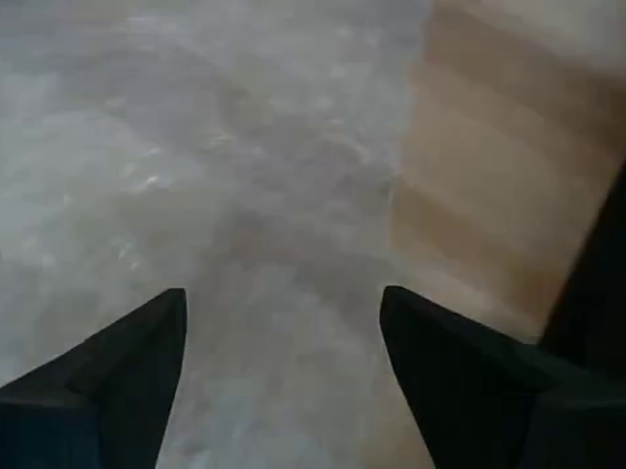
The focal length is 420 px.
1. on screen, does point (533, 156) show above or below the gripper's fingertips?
Above.
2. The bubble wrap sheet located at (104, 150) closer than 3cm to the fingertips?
No.
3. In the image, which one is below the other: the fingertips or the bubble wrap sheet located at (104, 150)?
The fingertips.
